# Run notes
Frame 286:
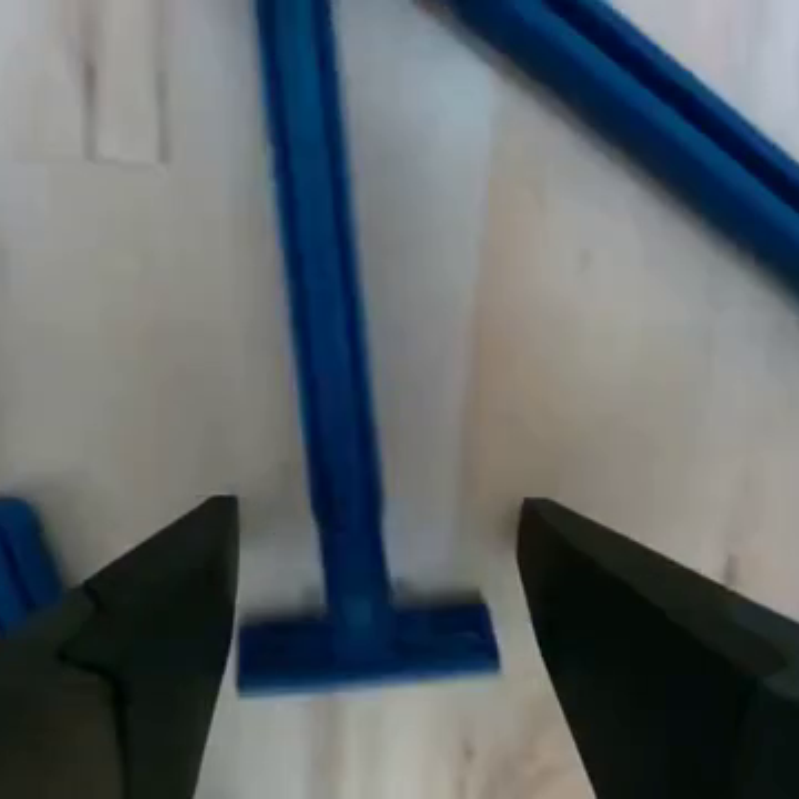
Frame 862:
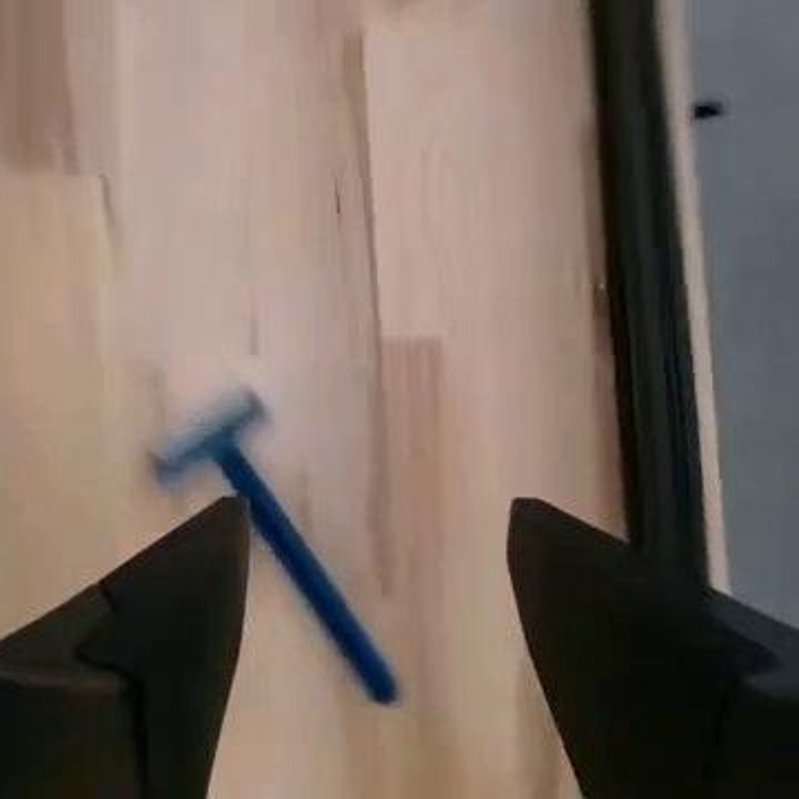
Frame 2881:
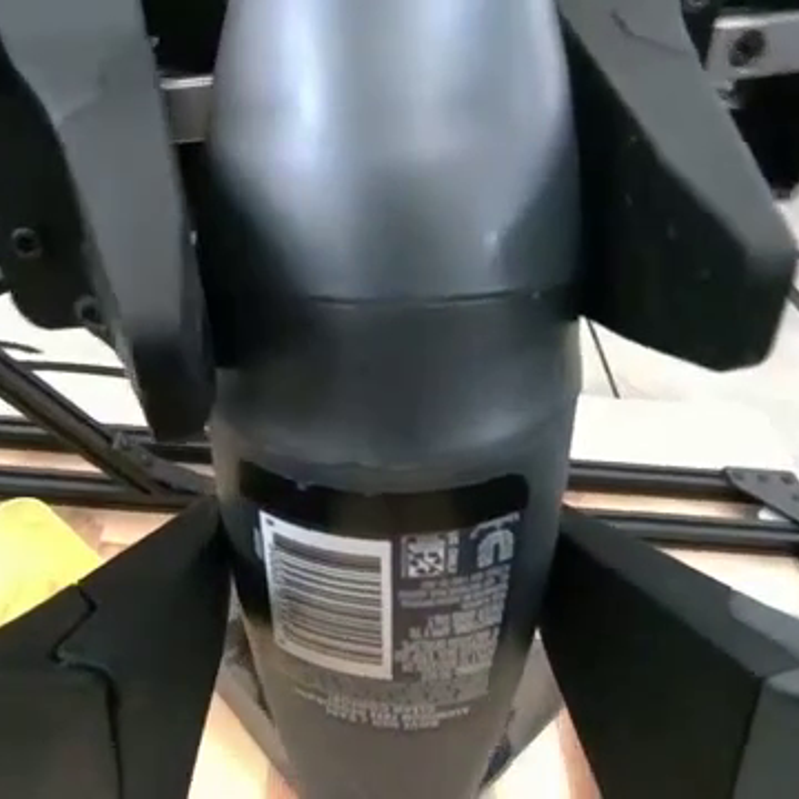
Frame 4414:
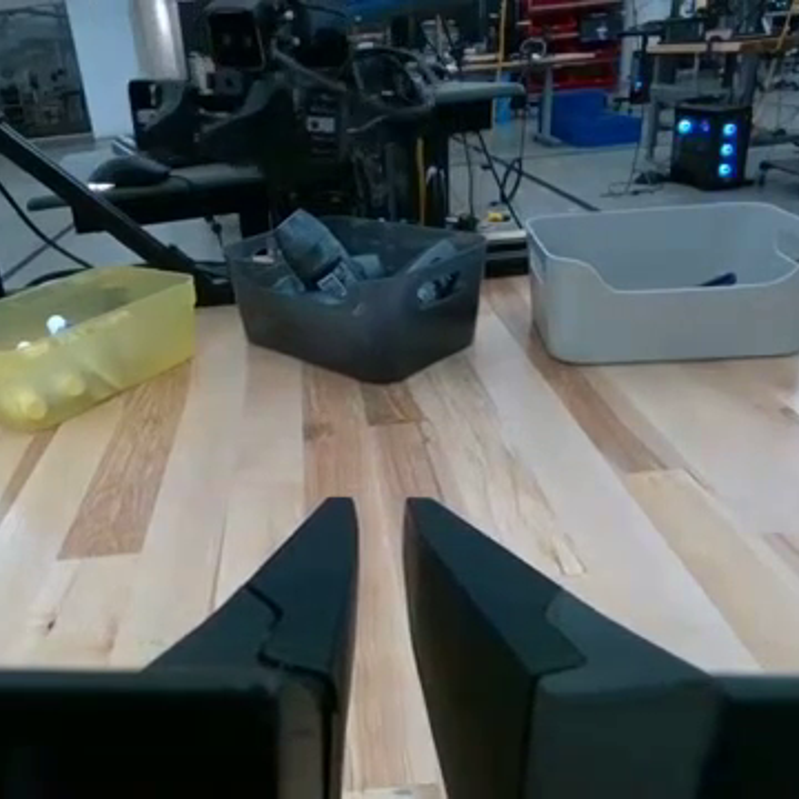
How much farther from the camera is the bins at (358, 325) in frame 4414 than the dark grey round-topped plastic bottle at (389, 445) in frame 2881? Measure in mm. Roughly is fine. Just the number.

445

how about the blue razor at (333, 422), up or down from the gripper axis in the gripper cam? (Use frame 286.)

up

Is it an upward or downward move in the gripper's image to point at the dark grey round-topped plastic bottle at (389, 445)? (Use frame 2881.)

up

